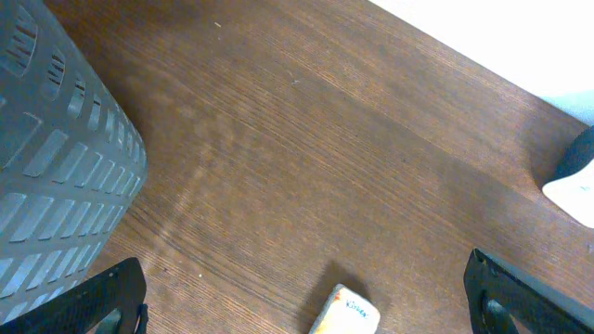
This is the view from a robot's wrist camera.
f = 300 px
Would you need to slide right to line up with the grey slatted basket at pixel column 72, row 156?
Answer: No.
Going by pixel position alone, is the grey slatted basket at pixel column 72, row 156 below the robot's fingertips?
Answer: No.
